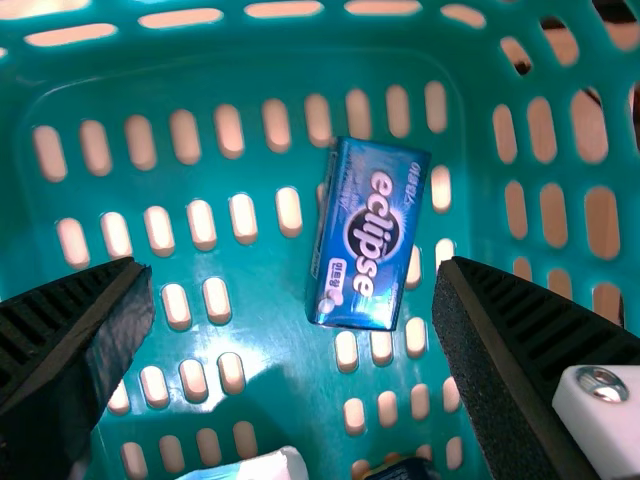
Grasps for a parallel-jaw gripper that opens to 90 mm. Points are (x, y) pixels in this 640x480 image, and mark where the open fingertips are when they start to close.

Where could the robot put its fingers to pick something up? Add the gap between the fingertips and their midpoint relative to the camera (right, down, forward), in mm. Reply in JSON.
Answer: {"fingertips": [[291, 223], [424, 241]], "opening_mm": 62, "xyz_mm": [18, 0, 174]}

